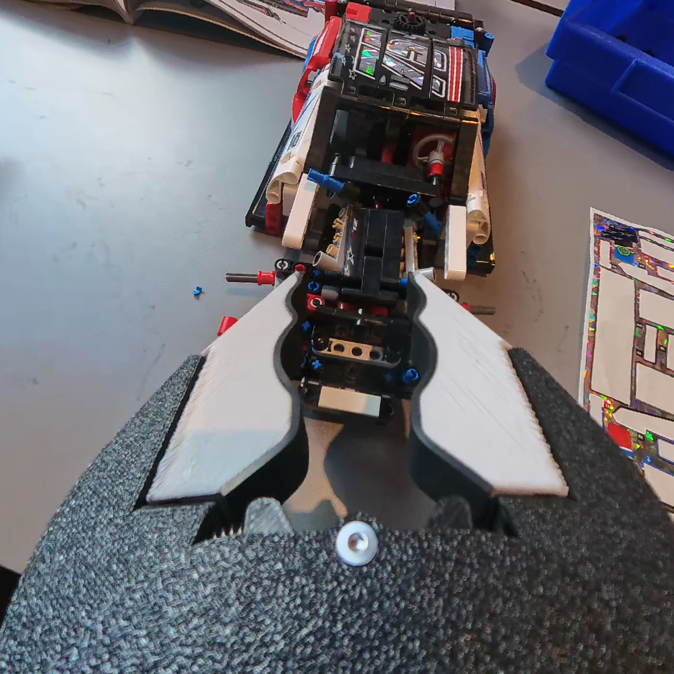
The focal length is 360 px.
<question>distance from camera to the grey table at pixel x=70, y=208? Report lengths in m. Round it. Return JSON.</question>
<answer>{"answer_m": 0.20}</answer>
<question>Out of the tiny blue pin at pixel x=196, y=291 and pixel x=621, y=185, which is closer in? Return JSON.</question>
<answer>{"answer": "tiny blue pin at pixel x=196, y=291"}</answer>
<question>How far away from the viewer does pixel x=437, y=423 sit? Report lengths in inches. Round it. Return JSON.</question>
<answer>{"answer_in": 3}</answer>
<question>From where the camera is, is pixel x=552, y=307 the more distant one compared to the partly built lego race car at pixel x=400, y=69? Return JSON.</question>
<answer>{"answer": true}</answer>
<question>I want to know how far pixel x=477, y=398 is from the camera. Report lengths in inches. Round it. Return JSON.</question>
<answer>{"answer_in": 3}</answer>
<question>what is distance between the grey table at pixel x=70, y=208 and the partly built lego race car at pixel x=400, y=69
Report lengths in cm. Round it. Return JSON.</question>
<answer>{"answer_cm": 19}</answer>
